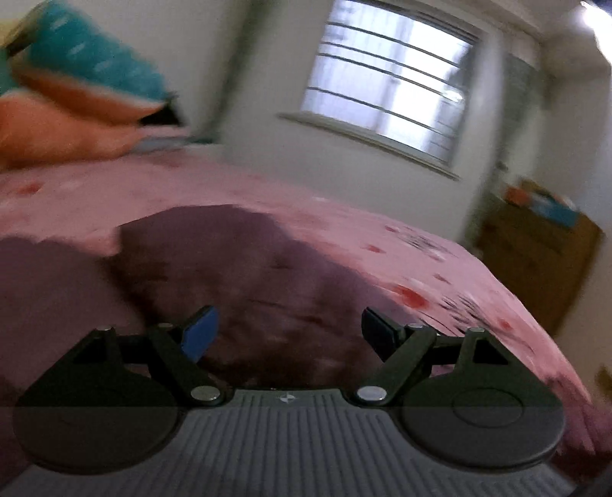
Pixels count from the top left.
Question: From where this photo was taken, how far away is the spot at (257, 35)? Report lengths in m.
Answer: I'd estimate 1.88 meters.

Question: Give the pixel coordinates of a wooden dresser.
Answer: (535, 259)

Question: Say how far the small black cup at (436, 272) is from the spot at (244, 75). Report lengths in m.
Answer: I can't spot any small black cup.

